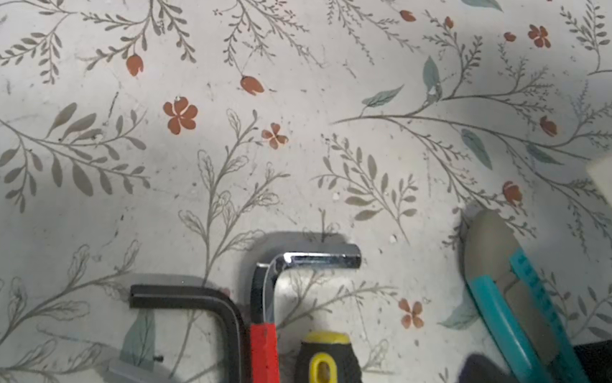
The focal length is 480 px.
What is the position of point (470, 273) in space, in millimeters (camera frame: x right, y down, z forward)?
(72, 32, 247)

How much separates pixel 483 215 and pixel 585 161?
0.086 m

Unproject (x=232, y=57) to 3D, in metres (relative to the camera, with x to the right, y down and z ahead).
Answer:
(-0.037, -0.062, 0.232)

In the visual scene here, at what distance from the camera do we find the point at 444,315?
0.787 feet

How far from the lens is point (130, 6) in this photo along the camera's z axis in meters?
0.217

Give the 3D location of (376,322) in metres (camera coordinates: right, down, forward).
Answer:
(0.027, 0.050, 0.226)

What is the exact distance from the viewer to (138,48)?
8.41 inches

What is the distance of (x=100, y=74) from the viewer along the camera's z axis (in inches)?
7.98

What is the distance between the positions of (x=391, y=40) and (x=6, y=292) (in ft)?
0.727

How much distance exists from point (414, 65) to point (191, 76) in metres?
0.127

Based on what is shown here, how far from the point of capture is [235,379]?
19.1 cm

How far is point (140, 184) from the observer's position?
199 mm

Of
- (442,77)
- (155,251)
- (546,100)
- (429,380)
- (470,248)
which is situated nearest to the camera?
(155,251)

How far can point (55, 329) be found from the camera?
173 millimetres

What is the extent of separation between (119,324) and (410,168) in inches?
6.00

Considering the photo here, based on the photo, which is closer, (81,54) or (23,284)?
(23,284)

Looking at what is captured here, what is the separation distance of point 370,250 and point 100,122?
132mm

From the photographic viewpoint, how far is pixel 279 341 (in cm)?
20.7

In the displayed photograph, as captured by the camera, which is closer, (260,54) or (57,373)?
(57,373)

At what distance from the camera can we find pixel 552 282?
0.882 ft

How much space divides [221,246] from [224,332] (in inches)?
1.22

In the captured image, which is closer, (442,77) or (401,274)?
(401,274)

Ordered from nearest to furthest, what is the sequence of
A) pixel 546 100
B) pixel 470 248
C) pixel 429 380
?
pixel 429 380 < pixel 470 248 < pixel 546 100
